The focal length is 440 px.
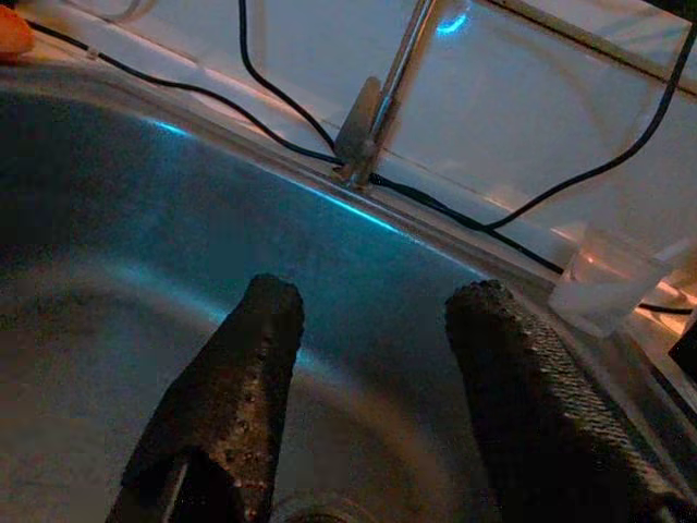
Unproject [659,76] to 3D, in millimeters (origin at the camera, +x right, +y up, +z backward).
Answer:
(270, 159, -376)

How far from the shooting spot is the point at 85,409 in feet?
1.04

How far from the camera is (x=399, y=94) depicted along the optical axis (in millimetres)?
388

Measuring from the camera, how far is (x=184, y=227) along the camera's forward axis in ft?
1.33

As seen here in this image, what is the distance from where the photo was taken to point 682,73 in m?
0.37

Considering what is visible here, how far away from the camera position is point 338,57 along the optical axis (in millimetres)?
423

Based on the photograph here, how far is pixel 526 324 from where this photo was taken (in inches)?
3.10

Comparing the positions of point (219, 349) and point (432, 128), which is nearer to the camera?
point (219, 349)

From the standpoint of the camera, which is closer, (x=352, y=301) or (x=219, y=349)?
(x=219, y=349)

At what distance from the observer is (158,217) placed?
0.40 meters

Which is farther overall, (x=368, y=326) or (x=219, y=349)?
(x=368, y=326)

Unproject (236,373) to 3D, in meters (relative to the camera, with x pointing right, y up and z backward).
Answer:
(-0.016, -0.017, -0.065)

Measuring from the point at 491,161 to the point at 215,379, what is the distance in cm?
42.5

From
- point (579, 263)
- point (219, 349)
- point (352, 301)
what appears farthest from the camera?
point (352, 301)

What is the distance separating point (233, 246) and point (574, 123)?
0.34 metres

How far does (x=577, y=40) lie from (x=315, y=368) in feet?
1.25

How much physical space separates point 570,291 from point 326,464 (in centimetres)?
24.3

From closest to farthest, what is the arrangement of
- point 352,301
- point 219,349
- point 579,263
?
point 219,349
point 579,263
point 352,301

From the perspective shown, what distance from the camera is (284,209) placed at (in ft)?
1.29

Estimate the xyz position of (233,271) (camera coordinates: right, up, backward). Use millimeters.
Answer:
(-108, -11, -413)

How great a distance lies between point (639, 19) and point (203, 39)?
401 mm

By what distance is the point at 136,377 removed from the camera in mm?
352

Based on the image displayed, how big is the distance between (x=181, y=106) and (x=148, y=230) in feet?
0.42
